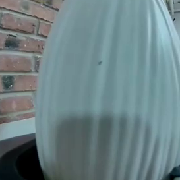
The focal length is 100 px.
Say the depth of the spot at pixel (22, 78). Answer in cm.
Looks like 28.7 cm.
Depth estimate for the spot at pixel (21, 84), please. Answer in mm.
The camera is 287 mm from the spot at pixel (21, 84).
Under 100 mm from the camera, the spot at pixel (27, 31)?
nope
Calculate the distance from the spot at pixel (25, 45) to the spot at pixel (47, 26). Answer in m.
They're about 0.107 m apart.
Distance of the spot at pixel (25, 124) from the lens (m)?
Approximately 0.262 m.
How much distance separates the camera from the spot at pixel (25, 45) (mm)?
275 mm.
